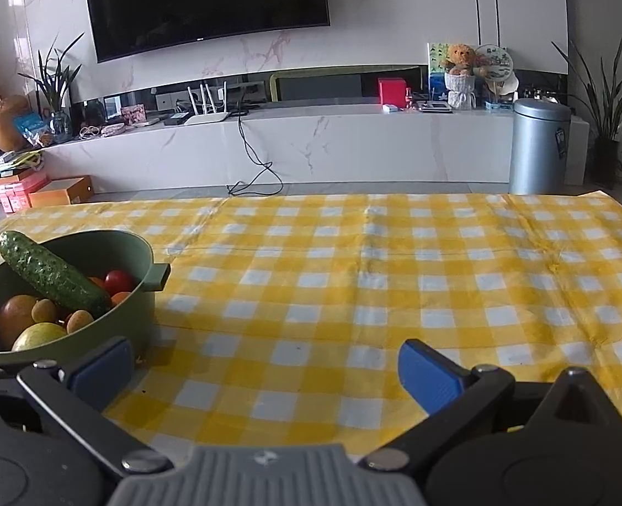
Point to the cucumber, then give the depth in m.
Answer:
(53, 274), 0.314 m

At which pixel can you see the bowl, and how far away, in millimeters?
[141, 307], 302 millimeters

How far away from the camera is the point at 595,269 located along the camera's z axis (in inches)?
15.85

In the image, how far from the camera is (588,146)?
1625mm

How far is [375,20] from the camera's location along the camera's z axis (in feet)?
5.498

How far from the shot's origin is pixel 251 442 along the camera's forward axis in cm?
26.3

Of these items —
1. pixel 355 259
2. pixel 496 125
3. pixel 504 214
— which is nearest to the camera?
pixel 355 259

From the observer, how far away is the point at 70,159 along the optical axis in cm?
192.6

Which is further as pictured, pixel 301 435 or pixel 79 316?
pixel 79 316

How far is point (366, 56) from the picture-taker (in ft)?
5.818

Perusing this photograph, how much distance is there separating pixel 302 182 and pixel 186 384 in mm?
1588

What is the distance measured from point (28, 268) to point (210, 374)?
0.197 m

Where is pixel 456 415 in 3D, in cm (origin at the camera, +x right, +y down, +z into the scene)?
(2.9, 3.2, 7.4)

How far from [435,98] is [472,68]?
0.772 feet

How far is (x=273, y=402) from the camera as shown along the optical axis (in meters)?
0.294

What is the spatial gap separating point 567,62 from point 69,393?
7.404 feet

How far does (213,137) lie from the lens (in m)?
1.786

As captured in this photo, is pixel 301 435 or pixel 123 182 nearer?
pixel 301 435

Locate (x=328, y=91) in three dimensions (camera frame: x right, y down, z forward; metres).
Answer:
(0.095, -0.779, 1.913)
